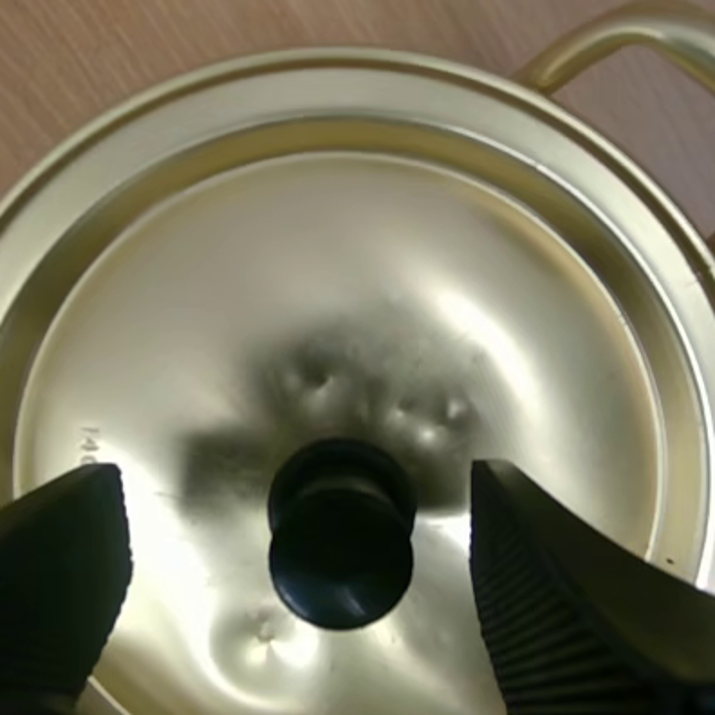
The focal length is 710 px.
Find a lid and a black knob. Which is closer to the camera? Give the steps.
Lid: at (374, 248), depth ~ 14.2 cm
Black knob: at (343, 504), depth ~ 11.0 cm
Compare the depths: 11.0 < 14.2
Closer: black knob
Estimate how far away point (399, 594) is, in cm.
11.0
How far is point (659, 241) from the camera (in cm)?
13.4
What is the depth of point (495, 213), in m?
0.142
